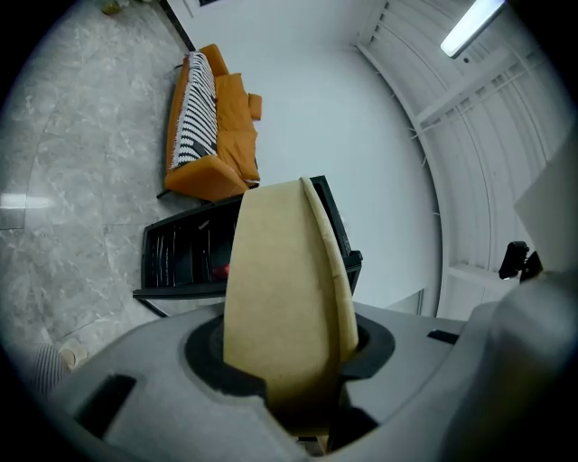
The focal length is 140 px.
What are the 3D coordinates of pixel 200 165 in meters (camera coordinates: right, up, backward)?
(-0.483, 0.356, -0.630)

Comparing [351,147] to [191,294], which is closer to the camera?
[191,294]

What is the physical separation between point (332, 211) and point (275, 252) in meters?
0.449

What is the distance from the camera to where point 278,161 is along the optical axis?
49.41 inches

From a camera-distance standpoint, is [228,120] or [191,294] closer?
[191,294]

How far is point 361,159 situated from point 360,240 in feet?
2.809

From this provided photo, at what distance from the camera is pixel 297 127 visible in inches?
48.86

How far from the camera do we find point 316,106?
1226mm

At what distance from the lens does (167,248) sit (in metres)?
0.671

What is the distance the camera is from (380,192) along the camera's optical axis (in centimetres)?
125.7

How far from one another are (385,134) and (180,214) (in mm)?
2088

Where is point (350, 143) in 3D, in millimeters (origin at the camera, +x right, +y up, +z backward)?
(657, 925, -1242)

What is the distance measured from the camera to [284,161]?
1255 mm

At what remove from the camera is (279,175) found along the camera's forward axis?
1259mm

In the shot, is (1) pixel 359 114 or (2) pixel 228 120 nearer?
(2) pixel 228 120

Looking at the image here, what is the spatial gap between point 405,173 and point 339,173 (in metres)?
0.878

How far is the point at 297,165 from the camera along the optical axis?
1255 mm

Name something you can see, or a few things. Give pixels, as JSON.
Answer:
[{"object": "container wall", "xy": [284, 289]}]
